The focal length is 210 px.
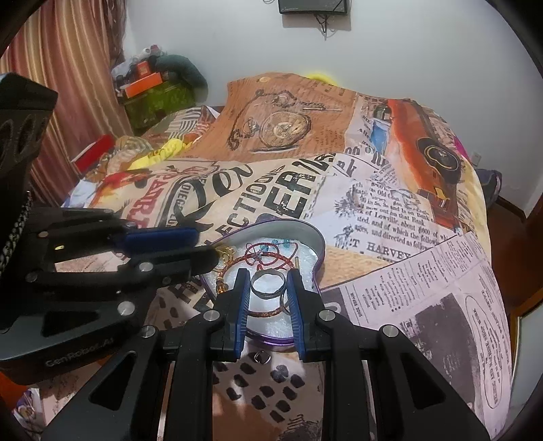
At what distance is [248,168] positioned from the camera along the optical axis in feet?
1.056

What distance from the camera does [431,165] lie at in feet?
1.249

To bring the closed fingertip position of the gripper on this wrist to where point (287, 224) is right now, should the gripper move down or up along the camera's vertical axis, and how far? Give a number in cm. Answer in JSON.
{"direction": "up", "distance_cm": 3.6}

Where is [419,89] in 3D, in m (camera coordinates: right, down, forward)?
(0.911, -0.798, 0.784)

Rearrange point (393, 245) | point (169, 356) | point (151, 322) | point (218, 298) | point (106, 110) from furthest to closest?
point (106, 110) → point (393, 245) → point (151, 322) → point (218, 298) → point (169, 356)

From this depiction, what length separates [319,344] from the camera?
6.6 cm

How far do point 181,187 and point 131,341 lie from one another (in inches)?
9.58

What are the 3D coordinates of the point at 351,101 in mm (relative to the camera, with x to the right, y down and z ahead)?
(279, -393, 548)

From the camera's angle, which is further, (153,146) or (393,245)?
(153,146)

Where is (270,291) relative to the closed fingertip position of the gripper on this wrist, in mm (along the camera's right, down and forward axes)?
(3, 11, 14)

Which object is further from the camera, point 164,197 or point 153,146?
point 153,146

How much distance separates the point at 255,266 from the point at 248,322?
0.152ft

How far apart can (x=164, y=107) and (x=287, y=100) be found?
120.1 centimetres

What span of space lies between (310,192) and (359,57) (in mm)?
1218

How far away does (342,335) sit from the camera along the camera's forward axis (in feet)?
0.212

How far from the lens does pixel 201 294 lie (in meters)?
0.163

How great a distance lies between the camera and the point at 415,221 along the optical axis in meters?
0.188

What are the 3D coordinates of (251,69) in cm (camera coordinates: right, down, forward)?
(-9.3, -106.9, 116.1)

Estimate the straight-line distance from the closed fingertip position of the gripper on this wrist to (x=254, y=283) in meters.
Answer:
0.022

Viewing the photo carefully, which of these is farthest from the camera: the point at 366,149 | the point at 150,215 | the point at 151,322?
the point at 366,149

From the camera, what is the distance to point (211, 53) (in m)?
1.127

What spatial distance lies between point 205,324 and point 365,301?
0.130 metres

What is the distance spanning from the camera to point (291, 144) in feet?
1.436

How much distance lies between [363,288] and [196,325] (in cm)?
13.9

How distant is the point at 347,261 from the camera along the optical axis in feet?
0.575

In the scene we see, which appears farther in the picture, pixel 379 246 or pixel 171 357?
pixel 379 246

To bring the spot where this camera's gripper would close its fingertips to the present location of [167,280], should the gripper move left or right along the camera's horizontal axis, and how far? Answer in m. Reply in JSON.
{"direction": "left", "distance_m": 0.048}
